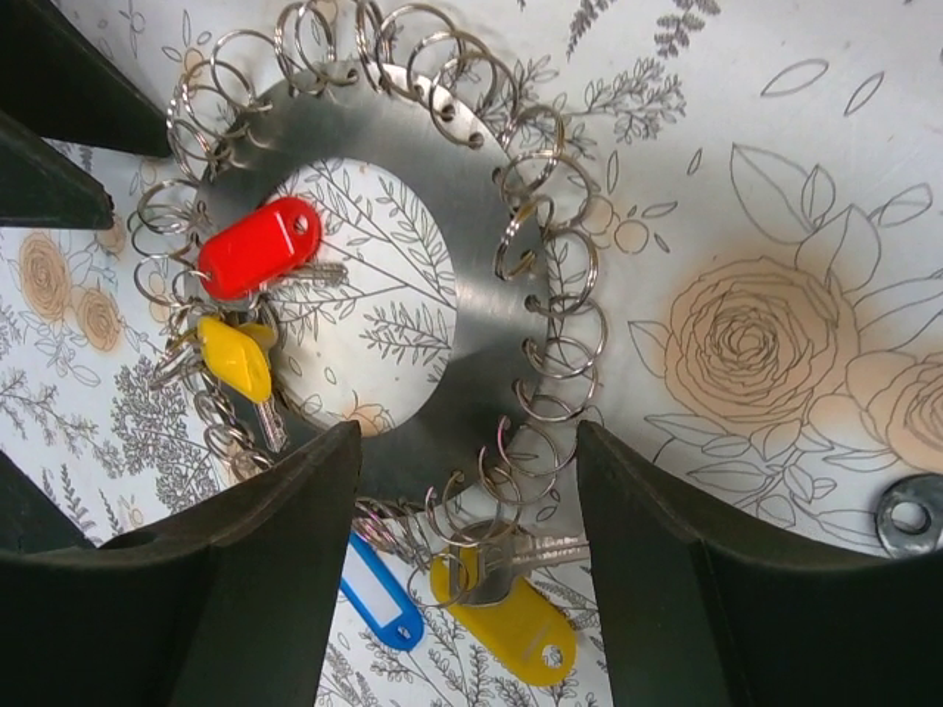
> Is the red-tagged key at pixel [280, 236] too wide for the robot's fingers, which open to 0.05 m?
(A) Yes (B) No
B
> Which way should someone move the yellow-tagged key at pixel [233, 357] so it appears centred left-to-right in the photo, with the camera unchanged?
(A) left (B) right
B
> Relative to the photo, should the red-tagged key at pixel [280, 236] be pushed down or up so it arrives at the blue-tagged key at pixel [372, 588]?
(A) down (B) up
A
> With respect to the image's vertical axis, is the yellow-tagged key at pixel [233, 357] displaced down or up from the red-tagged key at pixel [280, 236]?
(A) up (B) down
B
